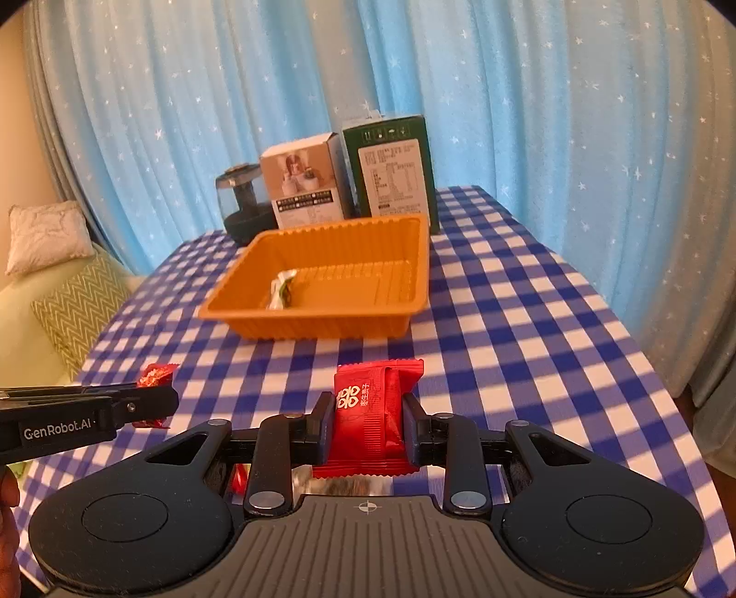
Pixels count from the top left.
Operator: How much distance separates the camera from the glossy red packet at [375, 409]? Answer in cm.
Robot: 13.0 cm
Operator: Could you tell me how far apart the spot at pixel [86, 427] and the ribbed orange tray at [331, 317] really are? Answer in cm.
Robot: 26.7 cm
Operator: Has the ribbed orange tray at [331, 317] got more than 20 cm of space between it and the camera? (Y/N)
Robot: Y
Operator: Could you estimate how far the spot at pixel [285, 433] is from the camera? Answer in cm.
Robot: 8.4 cm
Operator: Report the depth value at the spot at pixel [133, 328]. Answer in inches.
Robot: 20.5 in
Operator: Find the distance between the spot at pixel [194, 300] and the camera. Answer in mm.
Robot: 548 mm
